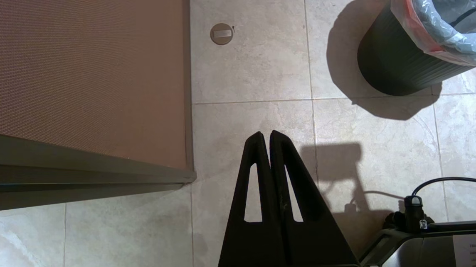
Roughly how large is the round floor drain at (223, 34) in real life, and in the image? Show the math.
Actual span ≈ 5.9 cm
Edge pixels: (210, 34), (233, 34)
Apparent span = 233 - 210 = 23 px
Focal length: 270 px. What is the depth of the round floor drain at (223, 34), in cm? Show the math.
Depth = focal length * actual span / apparent span = 270 * 5.9 / 23 = 69.3 cm
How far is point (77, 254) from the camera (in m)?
0.659
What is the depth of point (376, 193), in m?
0.659
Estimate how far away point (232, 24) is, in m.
0.710
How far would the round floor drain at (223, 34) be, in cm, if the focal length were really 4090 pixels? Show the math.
Depth = focal length * actual span / apparent span = 4090 * 5.9 / 23 = 1049.2 cm
